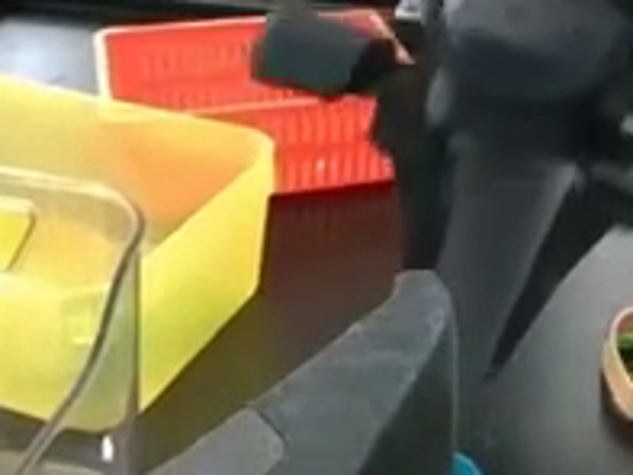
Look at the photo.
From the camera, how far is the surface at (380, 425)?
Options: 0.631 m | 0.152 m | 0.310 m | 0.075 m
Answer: 0.075 m
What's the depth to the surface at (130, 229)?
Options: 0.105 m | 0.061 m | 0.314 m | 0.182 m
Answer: 0.314 m
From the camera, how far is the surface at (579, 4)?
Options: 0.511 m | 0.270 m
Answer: 0.270 m
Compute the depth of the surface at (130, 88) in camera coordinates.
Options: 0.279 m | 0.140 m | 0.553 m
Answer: 0.553 m
